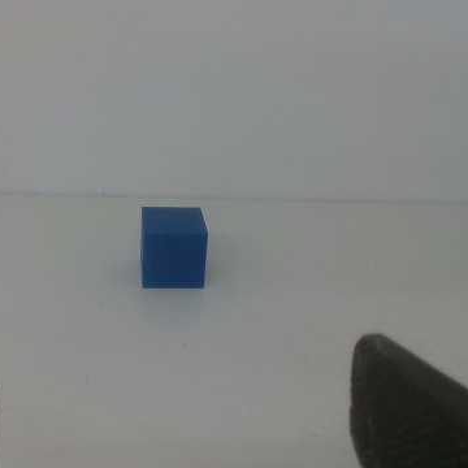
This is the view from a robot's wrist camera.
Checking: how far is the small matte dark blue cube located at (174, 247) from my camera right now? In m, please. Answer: 0.470 meters
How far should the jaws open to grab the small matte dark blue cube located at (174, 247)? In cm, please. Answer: 5.2 centimeters
